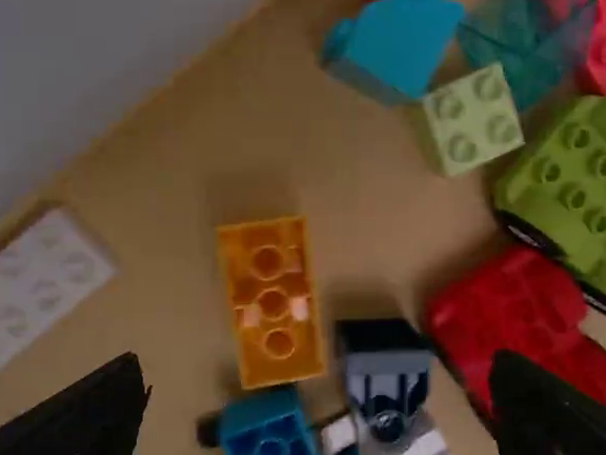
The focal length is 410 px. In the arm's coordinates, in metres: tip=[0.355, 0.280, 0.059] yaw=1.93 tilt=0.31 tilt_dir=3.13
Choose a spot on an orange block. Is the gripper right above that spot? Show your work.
Orange block: pixel (274, 300)
Where the gripper would land: (300, 293)
Offset right in the picture: about -0.010 m
Offset up in the picture: about -0.003 m
Picture right, in the arm's axes = (cos(yaw), sin(yaw)) = (cos(1.93), sin(1.93)) = (-0.352, 0.936)
Picture up, in the arm's axes = (-sin(yaw), cos(yaw)) = (-0.936, -0.352)
Move = offset right * picture right + offset up * picture up = -0.010 * (-0.352, 0.936) + (-0.003) * (-0.936, -0.352) = (0.006, -0.008) m
New position = tip + move = (0.355, 0.280) + (0.006, -0.008) = (0.361, 0.272) m
Length of the move = sqrt(0.006^2 + (-0.008)^2) = 0.010 m
Lined up (within 0.02 m)? 0.010 < 0.02, so yes
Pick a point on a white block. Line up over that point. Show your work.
White block: pixel (35, 285)
Where the gripper would land: (300, 293)
Offset right in the picture: about -0.101 m
Offset up in the picture: about 0.003 m
Picture right, in the arm's axes = (cos(yaw), sin(yaw)) = (cos(1.93), sin(1.93)) = (-0.352, 0.936)
Picture up, in the arm's axes = (-sin(yaw), cos(yaw)) = (-0.936, -0.352)
Move = offset right * picture right + offset up * picture up = -0.101 * (-0.352, 0.936) + 0.003 * (-0.936, -0.352) = (0.033, -0.096) m
New position = tip + move = (0.355, 0.280) + (0.033, -0.096) = (0.388, 0.184) m
Length of the move = sqrt(0.033^2 + (-0.096)^2) = 0.102 m
Already lined up (within 0.02 m)? 0.102 >= 0.02, so no
